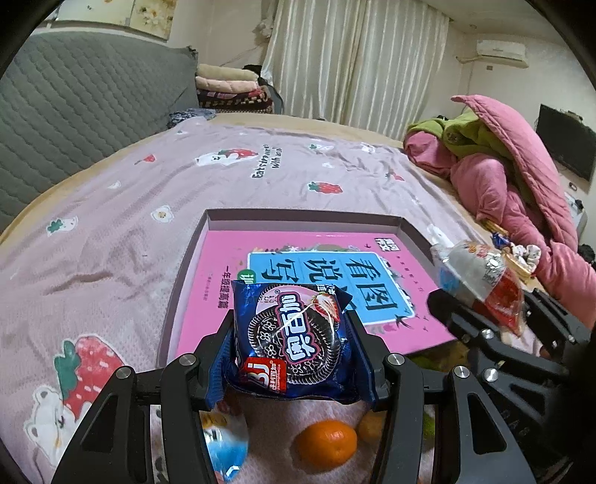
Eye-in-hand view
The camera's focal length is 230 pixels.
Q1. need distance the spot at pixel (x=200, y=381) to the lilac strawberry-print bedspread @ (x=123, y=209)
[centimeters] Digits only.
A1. 36.2

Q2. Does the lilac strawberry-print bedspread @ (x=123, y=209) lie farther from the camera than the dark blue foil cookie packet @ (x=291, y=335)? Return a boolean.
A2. True

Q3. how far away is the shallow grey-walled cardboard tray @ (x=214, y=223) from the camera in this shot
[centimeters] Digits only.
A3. 30.2

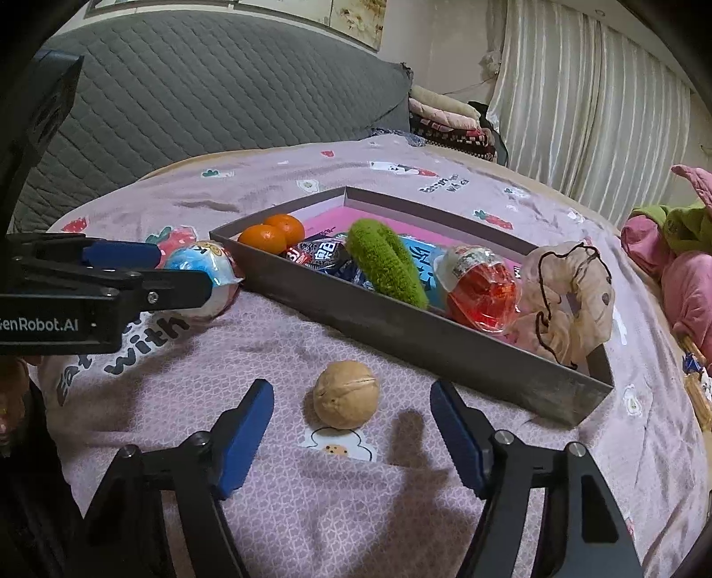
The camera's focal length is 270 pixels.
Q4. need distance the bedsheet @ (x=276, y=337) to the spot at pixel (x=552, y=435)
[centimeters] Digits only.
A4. 18.0

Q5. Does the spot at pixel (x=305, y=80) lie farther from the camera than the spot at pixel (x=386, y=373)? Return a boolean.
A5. True

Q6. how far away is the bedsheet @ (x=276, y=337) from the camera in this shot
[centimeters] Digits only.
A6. 16.2

